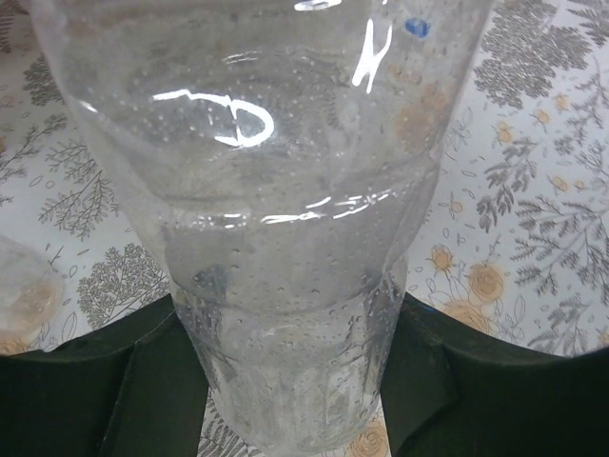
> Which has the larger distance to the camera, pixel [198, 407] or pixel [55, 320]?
Pixel [55, 320].
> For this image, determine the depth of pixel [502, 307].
28.3 centimetres.
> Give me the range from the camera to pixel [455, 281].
28.7 centimetres.
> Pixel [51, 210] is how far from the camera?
28.1 centimetres.
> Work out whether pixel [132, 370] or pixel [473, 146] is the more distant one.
Pixel [473, 146].
